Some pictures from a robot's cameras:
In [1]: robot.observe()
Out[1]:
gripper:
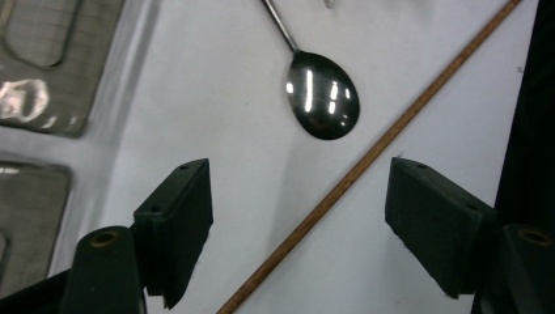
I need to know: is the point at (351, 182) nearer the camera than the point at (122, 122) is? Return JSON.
{"answer": true}
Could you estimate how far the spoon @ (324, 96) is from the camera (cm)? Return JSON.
{"answer_cm": 16.3}
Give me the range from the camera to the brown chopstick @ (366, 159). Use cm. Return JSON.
{"answer_cm": 15.6}
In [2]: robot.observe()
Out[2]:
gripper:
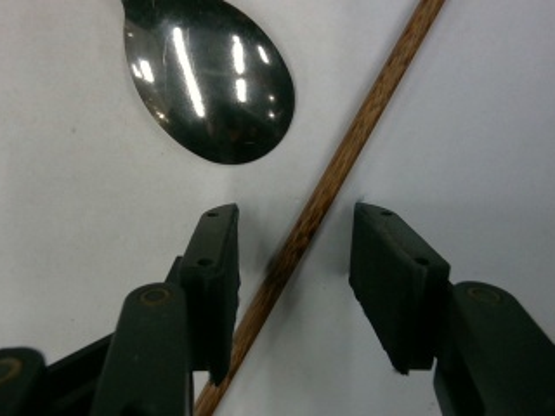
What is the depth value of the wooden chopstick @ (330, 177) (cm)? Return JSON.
{"answer_cm": 10.7}
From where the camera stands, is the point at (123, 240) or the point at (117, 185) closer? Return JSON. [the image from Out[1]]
{"answer": "point at (123, 240)"}
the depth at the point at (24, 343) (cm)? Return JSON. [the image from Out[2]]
{"answer_cm": 12.4}
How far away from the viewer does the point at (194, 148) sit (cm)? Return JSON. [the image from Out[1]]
{"answer_cm": 17.3}
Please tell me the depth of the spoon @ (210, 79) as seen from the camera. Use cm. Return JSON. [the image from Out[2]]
{"answer_cm": 10.4}
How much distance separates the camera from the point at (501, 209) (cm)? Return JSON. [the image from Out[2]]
{"answer_cm": 10.8}
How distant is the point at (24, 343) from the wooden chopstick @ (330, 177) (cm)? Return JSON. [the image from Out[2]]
{"answer_cm": 11.6}
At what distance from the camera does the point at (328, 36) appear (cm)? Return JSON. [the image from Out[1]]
{"answer_cm": 16.8}
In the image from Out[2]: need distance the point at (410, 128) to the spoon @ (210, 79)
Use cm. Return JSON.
{"answer_cm": 5.7}
